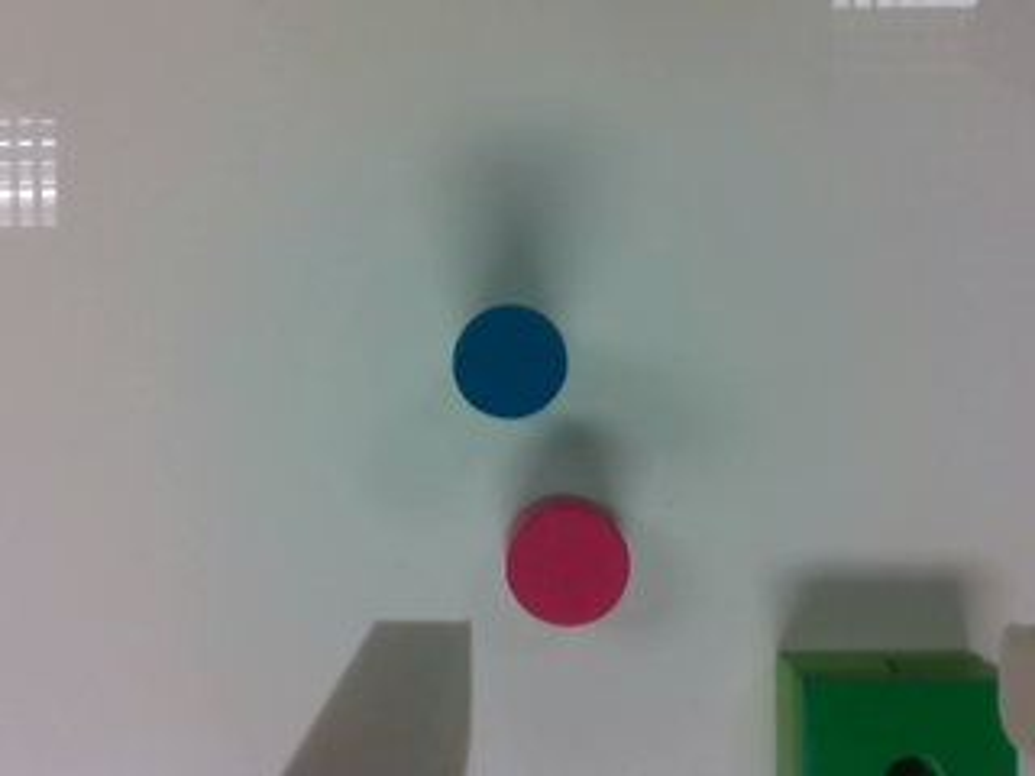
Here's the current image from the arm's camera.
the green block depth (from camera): 274 millimetres.
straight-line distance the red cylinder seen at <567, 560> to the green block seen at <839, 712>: 85 millimetres.
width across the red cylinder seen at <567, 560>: 34 millimetres.
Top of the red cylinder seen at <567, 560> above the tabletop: 26 millimetres.
